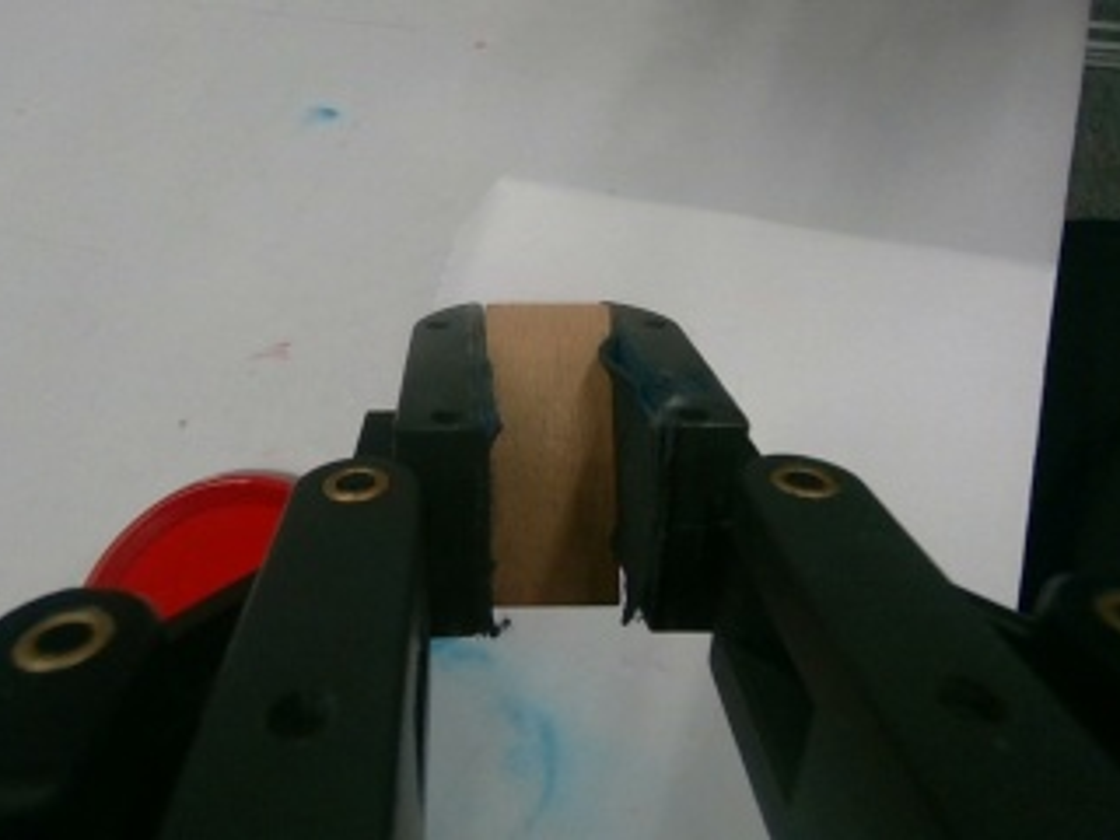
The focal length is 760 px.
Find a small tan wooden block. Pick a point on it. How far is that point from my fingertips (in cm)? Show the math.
Where the fingertips would meet: pixel (534, 387), depth: about 10.8 cm
Small tan wooden block: pixel (554, 446), depth: about 9.8 cm
Ahead = object depth - fingertip depth = 9.8 - 10.8 = -1.0 cm
Right of the fingertips: about 0.2 cm
Down from the fingertips: about 0.8 cm
Straight-line distance = sqrt(ahead^2 + right^2 + down^2) = sqrt((-1.0)^2 + 0.2^2 + 0.8^2) = 1.3 cm
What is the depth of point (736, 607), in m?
0.082
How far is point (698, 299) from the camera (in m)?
0.207
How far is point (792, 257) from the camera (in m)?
0.208
